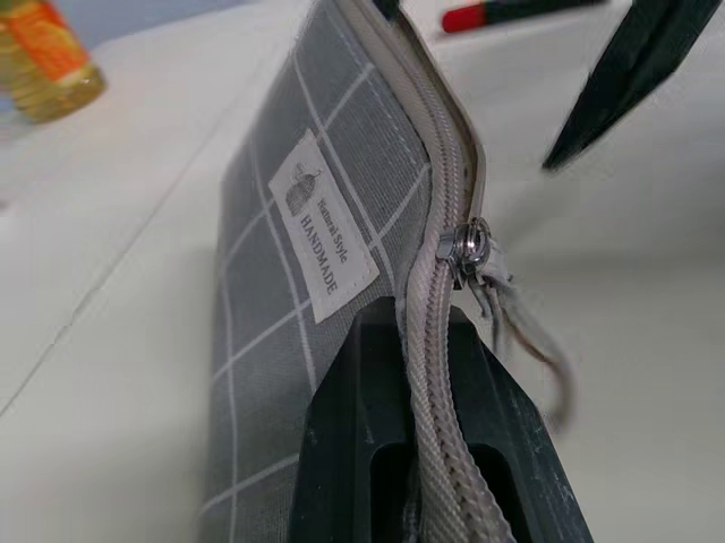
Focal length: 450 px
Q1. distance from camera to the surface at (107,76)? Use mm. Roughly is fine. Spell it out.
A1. Five hundred sixty-nine millimetres

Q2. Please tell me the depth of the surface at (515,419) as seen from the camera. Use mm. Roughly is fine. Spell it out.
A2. Sixty-three millimetres

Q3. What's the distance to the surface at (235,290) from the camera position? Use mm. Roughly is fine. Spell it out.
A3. One hundred seventy-seven millimetres

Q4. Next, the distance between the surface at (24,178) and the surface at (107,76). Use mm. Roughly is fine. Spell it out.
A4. Two hundred forty millimetres

